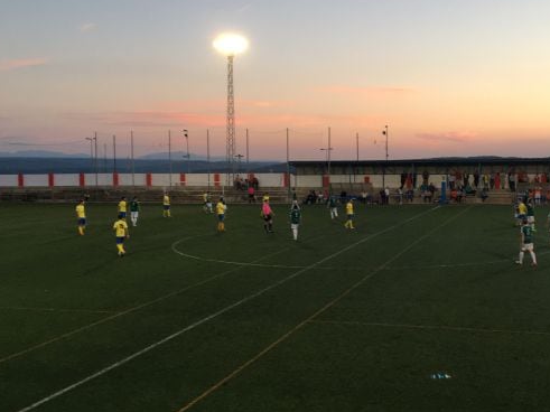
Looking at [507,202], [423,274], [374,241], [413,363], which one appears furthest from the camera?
[507,202]

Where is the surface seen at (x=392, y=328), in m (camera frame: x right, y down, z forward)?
(2.67, 2.78, 12.33)

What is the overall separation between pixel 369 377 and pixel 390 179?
61.4 m

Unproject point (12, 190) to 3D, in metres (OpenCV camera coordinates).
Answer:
(-32.40, -1.87, 72.81)

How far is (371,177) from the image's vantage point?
69.7 m

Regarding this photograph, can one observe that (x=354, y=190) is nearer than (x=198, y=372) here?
No

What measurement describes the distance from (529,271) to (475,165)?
49564 mm

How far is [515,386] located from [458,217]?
32041 millimetres

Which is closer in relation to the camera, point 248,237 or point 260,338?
point 260,338

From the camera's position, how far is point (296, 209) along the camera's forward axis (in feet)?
89.9

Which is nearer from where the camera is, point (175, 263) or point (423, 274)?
point (423, 274)

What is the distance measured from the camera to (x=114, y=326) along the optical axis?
13.4m

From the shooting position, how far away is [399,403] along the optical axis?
8373 millimetres

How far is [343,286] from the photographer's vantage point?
16857 mm

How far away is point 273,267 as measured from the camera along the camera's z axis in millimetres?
20350

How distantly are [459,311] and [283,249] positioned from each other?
12.0 meters

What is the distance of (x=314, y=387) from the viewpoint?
29.9 ft

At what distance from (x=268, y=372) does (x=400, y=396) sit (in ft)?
8.14

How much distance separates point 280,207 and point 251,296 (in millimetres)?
36898

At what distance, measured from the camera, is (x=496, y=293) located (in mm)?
15189

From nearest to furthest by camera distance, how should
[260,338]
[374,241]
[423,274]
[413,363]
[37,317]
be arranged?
[413,363] < [260,338] < [37,317] < [423,274] < [374,241]

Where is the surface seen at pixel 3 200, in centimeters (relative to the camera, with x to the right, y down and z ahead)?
(-3141, -57, 6836)

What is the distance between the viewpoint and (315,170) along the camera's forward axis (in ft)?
238
